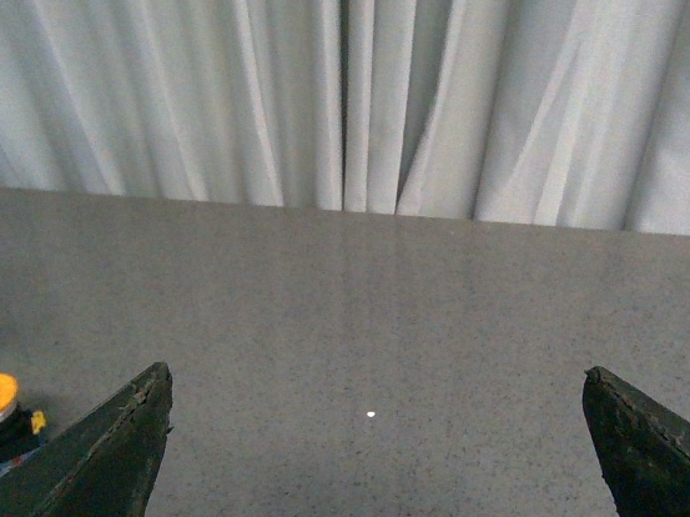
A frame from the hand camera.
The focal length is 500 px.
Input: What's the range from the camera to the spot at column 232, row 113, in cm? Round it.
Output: 67
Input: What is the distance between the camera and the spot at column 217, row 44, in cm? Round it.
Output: 63
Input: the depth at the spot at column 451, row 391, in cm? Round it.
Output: 41
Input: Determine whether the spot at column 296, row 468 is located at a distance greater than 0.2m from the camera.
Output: yes
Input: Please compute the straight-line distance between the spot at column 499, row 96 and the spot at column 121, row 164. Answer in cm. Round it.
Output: 56
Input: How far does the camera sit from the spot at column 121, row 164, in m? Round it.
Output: 0.76
